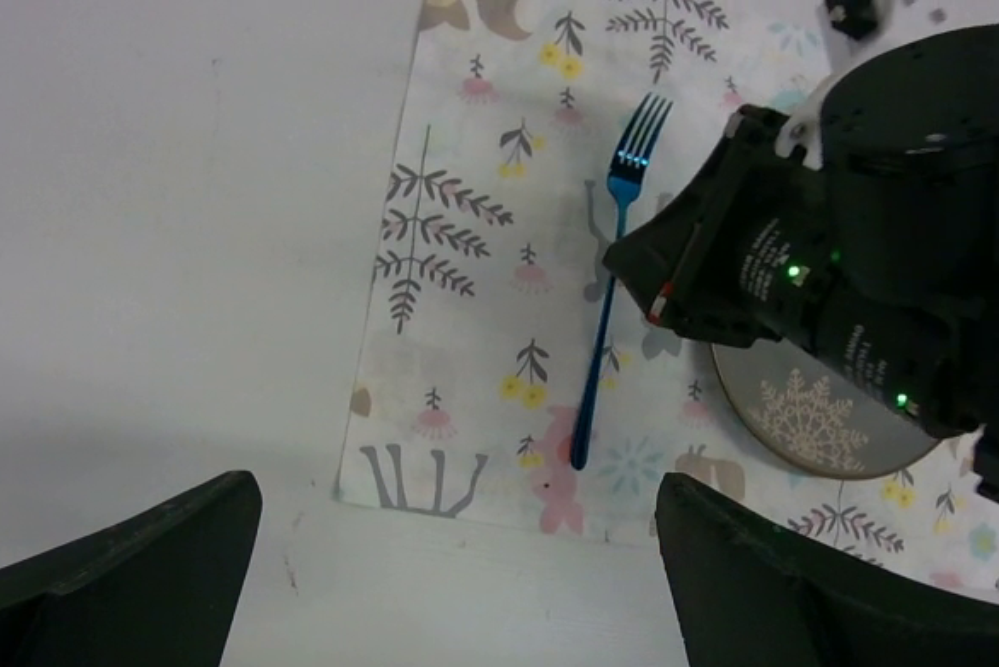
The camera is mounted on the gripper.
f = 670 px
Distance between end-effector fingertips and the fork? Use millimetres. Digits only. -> 319
